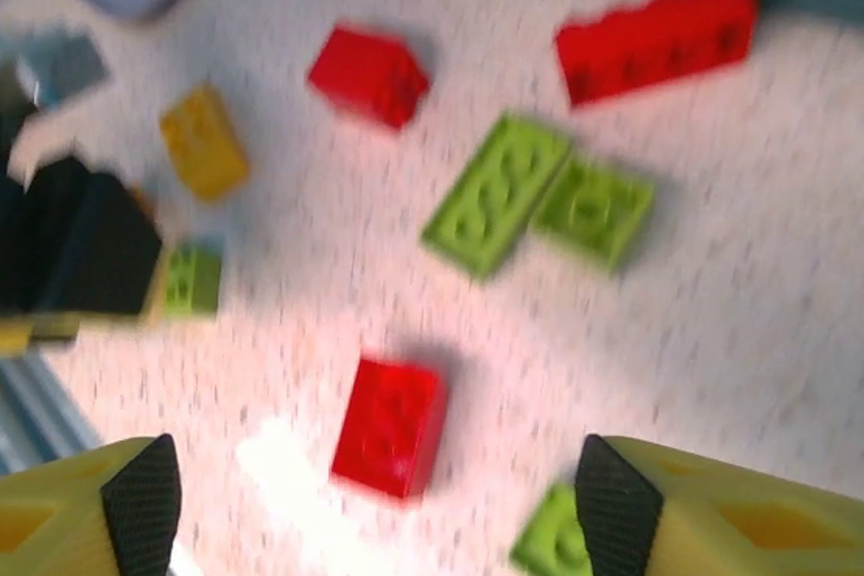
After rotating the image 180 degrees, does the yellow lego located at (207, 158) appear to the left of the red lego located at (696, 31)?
No.
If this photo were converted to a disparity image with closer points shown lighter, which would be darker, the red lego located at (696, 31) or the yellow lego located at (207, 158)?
The yellow lego.
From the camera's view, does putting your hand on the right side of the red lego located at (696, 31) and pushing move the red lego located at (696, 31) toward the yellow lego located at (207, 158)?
Yes.
